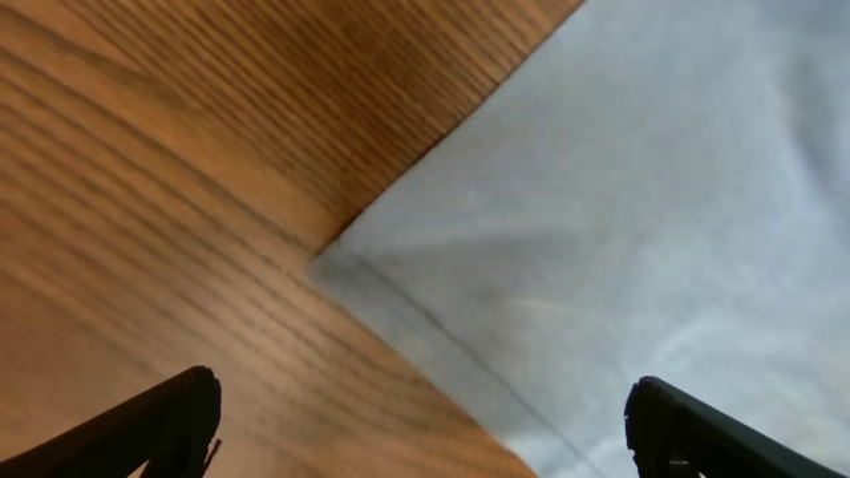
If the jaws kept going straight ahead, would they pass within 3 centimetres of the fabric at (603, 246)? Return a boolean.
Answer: false
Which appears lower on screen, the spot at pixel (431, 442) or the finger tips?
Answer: the spot at pixel (431, 442)
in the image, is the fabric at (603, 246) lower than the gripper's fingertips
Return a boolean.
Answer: false
